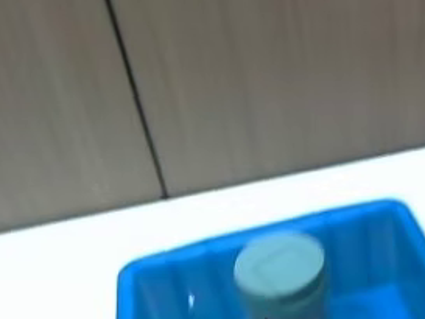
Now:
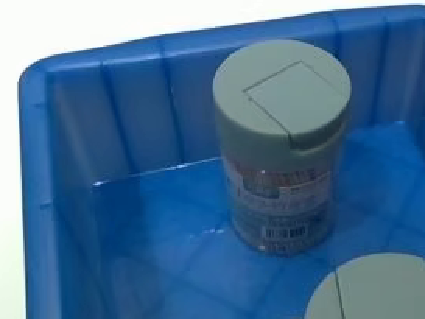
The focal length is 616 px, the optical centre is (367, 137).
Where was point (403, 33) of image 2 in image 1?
[378, 220]
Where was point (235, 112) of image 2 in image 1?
[247, 283]
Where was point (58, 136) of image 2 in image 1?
[140, 307]
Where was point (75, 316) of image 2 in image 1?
out of view
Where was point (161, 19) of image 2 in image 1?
[221, 222]
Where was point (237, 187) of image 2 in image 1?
out of view
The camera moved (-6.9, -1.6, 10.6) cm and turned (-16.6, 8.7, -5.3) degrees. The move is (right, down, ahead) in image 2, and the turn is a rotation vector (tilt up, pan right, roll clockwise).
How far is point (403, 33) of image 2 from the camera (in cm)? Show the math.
Match in image 1: (378, 220)
Lens distortion: small
With the camera's turn undone = (378, 220) rotated by (16.6, -8.7, 5.3) degrees = (284, 36)
Parallax in x = 284 - 403 = -119 px
Pixels from centre = 284 - 367 = -83 px
Depth = (focal length · move right - pixels from centre · move ahead) / parallax = (616 · (-6.9) - (-83) · 10.6) / (-119) = (-4250.4 - (-879.8)) / (-119) = -3370.6 / (-119) = 28.3 cm
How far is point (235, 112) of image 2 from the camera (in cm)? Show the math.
Match in image 1: (247, 283)
Lens distortion: small
With the camera's turn undone = (247, 283) rotated by (16.6, -8.7, 5.3) degrees = (145, 88)
Parallax in x = 145 - 235 = -90 px
Pixels from centre = 145 - 367 = -222 px
Depth = (focal length · move right - pixels from centre · move ahead) / parallax = (616 · (-6.9) - (-222) · 10.6) / (-90) = (-4250.4 - (-2353.2)) / (-90) = -1897.2 / (-90) = 21.1 cm
